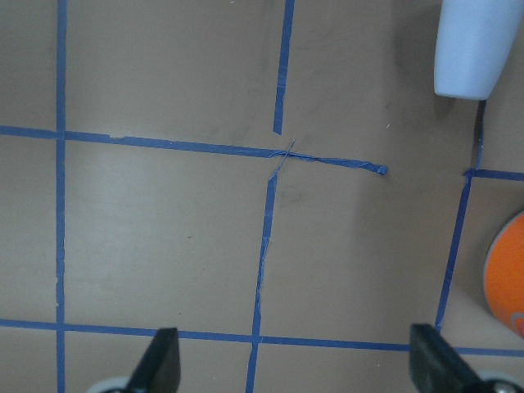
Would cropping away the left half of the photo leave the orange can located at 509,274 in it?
yes
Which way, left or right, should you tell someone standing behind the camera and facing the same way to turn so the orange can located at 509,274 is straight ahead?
right
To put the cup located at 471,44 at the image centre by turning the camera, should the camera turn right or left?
right
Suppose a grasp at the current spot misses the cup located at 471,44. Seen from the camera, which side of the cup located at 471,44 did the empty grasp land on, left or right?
left
